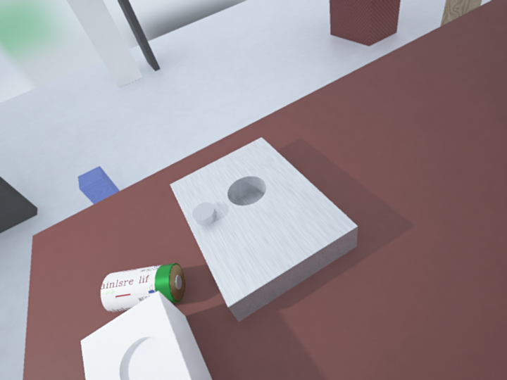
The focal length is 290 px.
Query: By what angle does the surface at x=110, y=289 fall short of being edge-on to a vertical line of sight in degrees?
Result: 69
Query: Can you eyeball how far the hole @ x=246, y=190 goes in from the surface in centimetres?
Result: 2.5
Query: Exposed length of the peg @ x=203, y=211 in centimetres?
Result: 0.8
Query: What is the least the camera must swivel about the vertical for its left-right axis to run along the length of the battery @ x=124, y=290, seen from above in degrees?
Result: 3
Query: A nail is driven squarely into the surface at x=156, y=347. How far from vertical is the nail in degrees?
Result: 0
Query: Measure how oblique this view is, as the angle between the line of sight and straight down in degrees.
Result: 45
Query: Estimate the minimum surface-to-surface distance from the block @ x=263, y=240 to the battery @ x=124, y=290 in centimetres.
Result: 2.4
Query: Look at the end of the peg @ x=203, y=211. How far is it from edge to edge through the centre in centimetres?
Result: 2.1
